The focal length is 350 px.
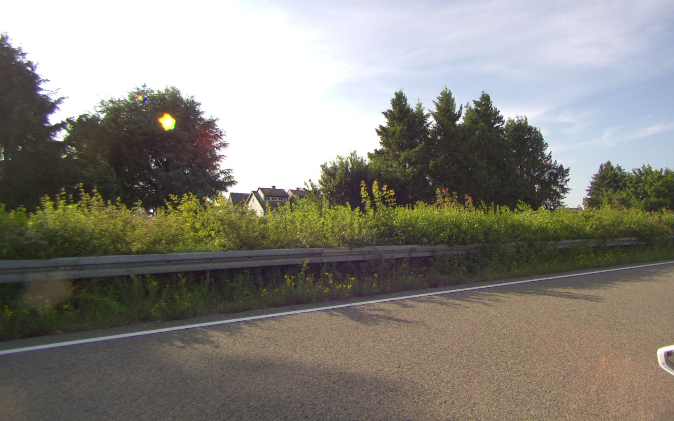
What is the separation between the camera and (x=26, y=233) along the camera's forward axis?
4.63 meters

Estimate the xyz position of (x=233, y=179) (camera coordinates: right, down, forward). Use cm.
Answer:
(-987, -305, 3233)

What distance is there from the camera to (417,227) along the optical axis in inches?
333

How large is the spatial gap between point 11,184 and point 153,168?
316 inches

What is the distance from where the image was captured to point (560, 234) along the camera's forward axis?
36.8ft

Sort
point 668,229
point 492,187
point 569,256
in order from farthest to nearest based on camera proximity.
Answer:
1. point 492,187
2. point 668,229
3. point 569,256

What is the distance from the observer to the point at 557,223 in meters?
12.0

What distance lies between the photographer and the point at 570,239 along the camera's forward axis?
12.0m

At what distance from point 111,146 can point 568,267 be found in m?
25.1

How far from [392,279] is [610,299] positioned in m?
3.91

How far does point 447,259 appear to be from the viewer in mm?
8612

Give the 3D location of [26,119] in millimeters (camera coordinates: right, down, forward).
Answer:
(-16391, -4704, 18095)

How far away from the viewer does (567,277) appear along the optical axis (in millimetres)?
8446

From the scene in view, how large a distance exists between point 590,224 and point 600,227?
123 centimetres

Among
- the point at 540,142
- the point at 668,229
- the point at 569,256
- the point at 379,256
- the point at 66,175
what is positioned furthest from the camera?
the point at 540,142

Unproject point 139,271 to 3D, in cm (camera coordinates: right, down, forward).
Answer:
(-313, 87, 541)

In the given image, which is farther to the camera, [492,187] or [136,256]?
[492,187]

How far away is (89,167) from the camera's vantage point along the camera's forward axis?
19.9m

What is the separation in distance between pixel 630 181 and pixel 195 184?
74.2m

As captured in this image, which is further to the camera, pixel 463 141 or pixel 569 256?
pixel 463 141

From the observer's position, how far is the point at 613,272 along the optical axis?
30.9 feet

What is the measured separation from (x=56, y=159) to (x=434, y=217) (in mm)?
22401

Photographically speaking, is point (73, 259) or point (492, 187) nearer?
point (73, 259)
